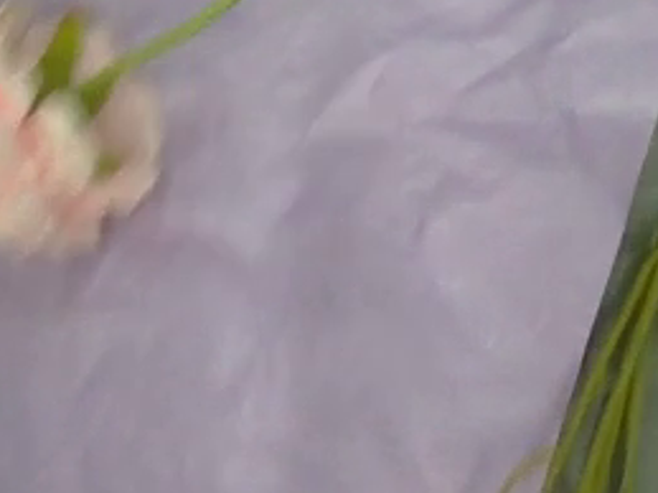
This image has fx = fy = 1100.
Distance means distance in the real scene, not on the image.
The segment joining the spot at pixel (x=440, y=296) and the spot at pixel (x=189, y=252) has a length of 8 cm.
The depth of the spot at pixel (x=456, y=318) is 33 cm.
Seen from the camera, the spot at pixel (x=331, y=316) lies at a depth of 33 cm.
The spot at pixel (x=189, y=252) is at a depth of 34 cm.
The spot at pixel (x=405, y=346) lies at a distance from the spot at pixel (x=651, y=298) of about 7 cm.
